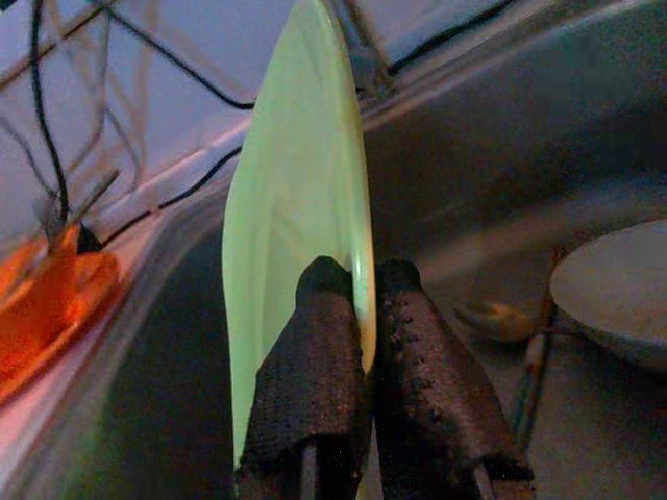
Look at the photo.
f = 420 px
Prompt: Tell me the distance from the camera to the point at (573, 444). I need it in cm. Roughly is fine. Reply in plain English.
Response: The camera is 27 centimetres from the point at (573, 444).

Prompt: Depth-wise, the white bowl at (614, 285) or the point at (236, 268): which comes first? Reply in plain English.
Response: The point at (236, 268) is nearer the lens.

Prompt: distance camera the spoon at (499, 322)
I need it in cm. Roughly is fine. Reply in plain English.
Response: The spoon at (499, 322) sits about 34 centimetres away.

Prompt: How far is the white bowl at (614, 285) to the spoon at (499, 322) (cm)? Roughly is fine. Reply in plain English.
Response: Roughly 9 centimetres.

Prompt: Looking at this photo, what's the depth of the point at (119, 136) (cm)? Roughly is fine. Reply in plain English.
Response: Roughly 45 centimetres.

